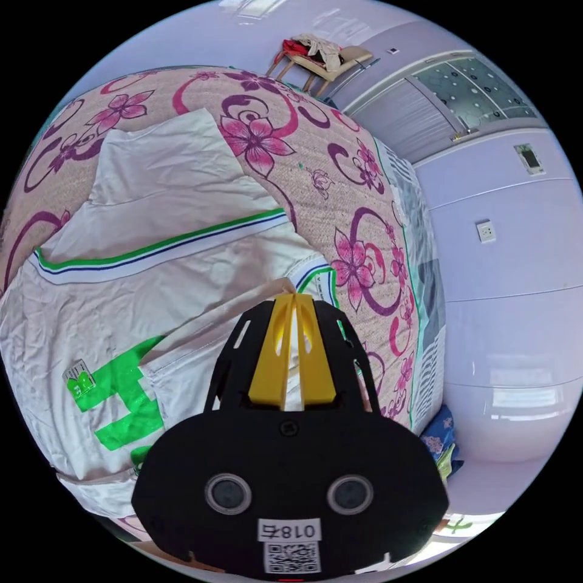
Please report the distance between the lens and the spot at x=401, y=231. 17.6 inches.
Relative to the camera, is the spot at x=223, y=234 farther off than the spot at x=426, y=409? No.
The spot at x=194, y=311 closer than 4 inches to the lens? No.
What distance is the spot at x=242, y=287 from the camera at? 7.5 inches, roughly.
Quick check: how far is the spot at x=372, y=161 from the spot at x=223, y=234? They're about 20.8 inches apart.
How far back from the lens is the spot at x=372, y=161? Looks like 15.8 inches.
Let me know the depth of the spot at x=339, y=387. 2.4 inches or so.
